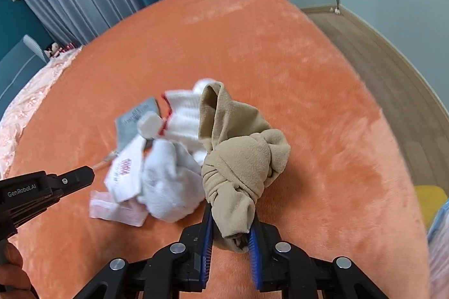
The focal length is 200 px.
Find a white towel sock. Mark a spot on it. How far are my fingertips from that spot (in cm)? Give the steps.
Where the fingertips would meet: at (231, 215), depth ≈ 12.9 cm
White towel sock: at (173, 192), depth ≈ 13.4 cm
Ahead = object depth - fingertip depth = 13.4 - 12.9 = 0.5 cm
Right of the fingertips ≈ -4.0 cm
Down from the fingertips ≈ -1.5 cm
Total distance = √(ahead² + right² + down²) = √(0.5² + (-4.0)² + (-1.5)²) = 4.3 cm
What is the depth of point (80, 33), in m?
1.307
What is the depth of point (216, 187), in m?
0.109
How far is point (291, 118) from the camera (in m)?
0.189
